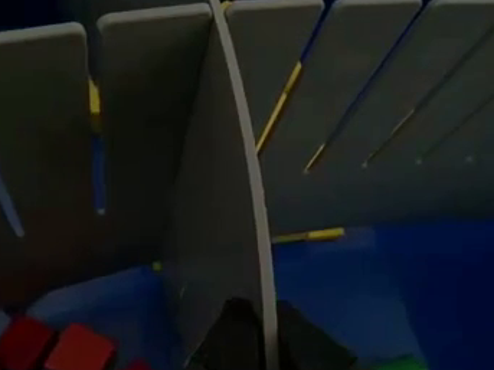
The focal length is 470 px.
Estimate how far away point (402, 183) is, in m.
0.262
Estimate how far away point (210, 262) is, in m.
0.147
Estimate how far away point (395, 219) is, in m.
0.329
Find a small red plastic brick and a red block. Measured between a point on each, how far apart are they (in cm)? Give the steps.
Small red plastic brick: pixel (28, 336), depth: about 25.9 cm
Red block: pixel (79, 357), depth: about 25.8 cm
Offset across the image: about 3.1 cm
Depth offset = 25.9 - 25.8 = 0.1 cm
Total distance = sqrt(offset across the image^2 + depth offset^2) = sqrt(3.1^2 + 0.1^2) = 3.1 cm
